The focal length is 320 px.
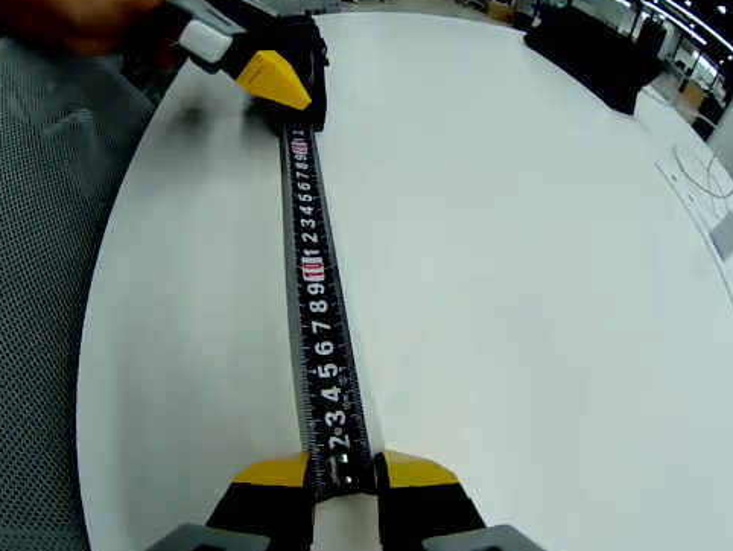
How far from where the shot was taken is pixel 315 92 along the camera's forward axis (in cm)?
19.8

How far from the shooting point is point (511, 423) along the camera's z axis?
0.429 ft

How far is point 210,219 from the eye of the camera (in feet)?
0.60

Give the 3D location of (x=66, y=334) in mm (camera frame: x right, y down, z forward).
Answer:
(-198, 35, 142)

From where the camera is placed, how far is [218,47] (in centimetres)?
14.7

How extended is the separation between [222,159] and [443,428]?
22.5cm

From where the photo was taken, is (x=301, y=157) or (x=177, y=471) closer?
(x=177, y=471)

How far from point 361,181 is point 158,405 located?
0.572 ft

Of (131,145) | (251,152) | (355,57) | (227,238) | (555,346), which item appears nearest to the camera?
(555,346)

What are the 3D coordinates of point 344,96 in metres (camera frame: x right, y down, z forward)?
(-0.016, -0.161, 0.259)

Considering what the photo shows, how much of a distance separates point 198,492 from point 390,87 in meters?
0.34

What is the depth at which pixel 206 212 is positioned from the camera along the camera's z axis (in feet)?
0.61

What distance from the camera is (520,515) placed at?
4.24 inches

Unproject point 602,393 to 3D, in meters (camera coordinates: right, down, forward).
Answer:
(0.137, 0.062, 0.138)

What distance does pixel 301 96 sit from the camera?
0.18 meters

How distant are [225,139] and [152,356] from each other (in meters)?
0.18

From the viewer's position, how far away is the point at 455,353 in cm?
14.8

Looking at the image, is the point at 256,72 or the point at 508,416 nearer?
the point at 508,416

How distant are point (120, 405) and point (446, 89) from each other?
0.36 metres

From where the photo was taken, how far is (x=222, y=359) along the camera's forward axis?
0.458 feet

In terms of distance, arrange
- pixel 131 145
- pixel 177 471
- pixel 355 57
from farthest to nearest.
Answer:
pixel 355 57 → pixel 131 145 → pixel 177 471

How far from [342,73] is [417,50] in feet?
0.42
